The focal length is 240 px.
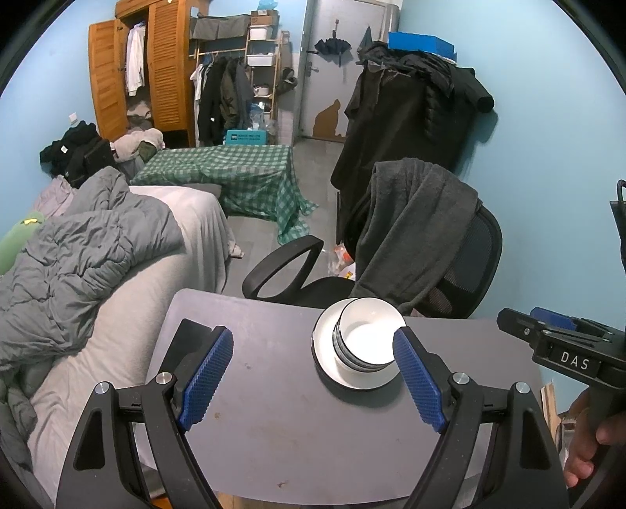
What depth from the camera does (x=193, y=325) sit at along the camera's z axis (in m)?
0.390

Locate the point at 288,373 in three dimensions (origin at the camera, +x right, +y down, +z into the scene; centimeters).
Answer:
(-3.8, 18.3, 36.9)

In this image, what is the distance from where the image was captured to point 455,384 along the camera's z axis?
0.231 feet

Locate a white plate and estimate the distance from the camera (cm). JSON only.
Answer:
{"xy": [325, 364], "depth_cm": 34.1}

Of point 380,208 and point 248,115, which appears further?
point 248,115

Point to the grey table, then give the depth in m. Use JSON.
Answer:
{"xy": [266, 423], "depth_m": 0.309}

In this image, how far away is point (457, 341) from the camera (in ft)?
1.419

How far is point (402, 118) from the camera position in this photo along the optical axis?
29.45 inches

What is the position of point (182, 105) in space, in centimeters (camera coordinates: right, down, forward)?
(-105.9, -130.3, 144.5)

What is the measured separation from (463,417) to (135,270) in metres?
0.945

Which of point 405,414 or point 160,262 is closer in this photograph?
point 405,414

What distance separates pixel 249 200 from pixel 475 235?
1305 millimetres

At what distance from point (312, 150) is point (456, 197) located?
7.242 ft

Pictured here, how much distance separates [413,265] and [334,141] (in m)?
2.465

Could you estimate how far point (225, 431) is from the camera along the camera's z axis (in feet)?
0.948

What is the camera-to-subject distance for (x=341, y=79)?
1948 mm

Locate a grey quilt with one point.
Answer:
(78, 255)

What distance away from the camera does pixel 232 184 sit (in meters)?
1.371

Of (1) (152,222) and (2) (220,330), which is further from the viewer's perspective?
(1) (152,222)

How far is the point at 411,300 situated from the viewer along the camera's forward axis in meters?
0.631
